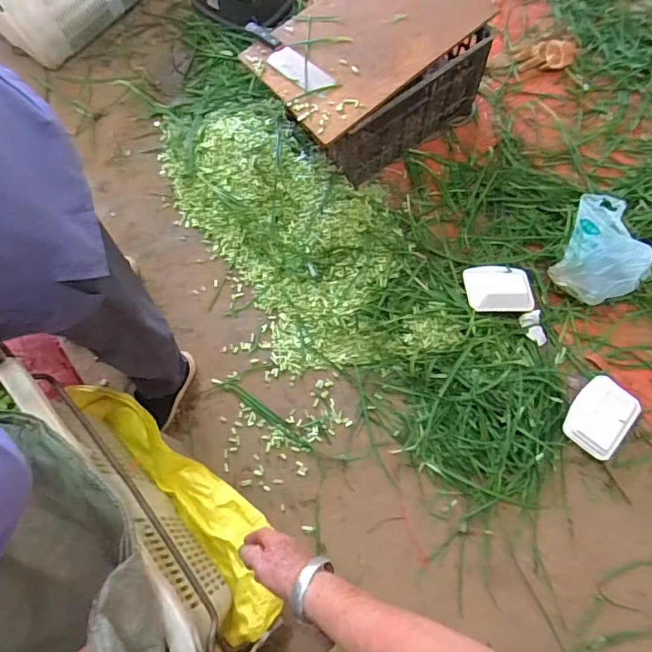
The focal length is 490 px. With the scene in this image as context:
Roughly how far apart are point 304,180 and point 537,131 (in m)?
0.663

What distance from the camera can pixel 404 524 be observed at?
1089 millimetres

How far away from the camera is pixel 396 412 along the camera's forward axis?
3.817 feet

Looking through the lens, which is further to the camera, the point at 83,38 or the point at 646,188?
the point at 83,38

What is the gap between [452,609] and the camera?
3.310 ft

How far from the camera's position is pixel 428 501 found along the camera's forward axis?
1106 mm

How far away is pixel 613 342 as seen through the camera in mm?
1170

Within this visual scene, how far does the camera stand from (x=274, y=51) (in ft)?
3.764

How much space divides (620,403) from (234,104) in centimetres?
126.4

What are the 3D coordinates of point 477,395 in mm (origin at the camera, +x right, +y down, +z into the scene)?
(352, 160, 1130)

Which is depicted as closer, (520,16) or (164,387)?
(164,387)

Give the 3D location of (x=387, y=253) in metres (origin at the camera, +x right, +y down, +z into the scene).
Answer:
(0.159, -0.188, 1.257)

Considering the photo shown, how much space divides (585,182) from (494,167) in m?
0.238

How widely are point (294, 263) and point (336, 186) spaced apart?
8.70 inches

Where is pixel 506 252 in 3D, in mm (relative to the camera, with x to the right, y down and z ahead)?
(457, -186, 1233)

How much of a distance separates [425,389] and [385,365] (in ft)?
0.365

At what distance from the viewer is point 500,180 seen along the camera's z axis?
1276 mm

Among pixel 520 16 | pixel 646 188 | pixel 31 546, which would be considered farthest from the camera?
pixel 520 16

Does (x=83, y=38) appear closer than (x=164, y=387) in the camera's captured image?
No

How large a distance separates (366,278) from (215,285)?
400 mm

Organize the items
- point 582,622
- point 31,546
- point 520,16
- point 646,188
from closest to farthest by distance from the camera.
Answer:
point 31,546
point 582,622
point 646,188
point 520,16

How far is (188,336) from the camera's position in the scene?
1.256 meters

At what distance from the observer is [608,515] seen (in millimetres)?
1068
